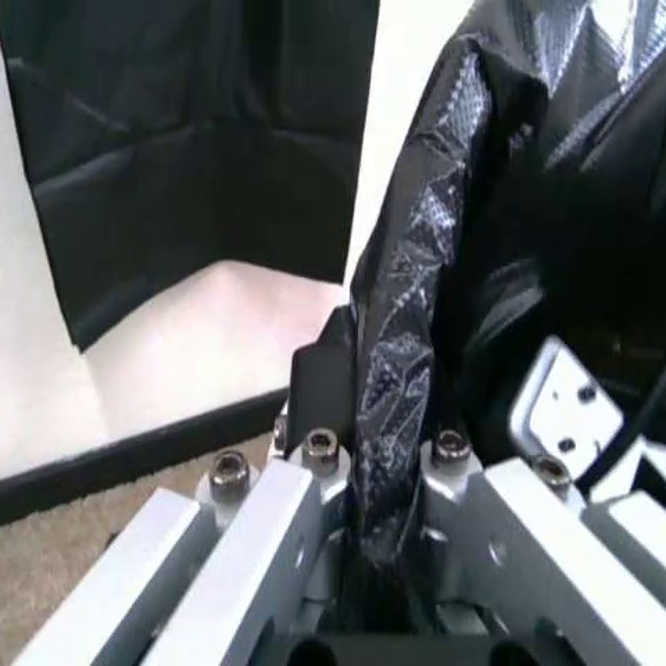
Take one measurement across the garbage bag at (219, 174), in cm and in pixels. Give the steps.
Physical span ≈ 27.2 cm
Edge pixels: (27, 174), (355, 174)
Span in the image = 355 - 27 = 328 px
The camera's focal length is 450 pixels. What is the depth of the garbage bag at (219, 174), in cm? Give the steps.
Distance from the camera = focal length × physical span / span in the image = 450 × 27.2 / 328 = 37.3 cm
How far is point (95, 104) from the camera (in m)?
0.33
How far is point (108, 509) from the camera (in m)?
0.53
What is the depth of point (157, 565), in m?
0.07
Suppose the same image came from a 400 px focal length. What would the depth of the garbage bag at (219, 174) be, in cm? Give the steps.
Distance from the camera = focal length × physical span / span in the image = 400 × 27.2 / 328 = 33.2 cm
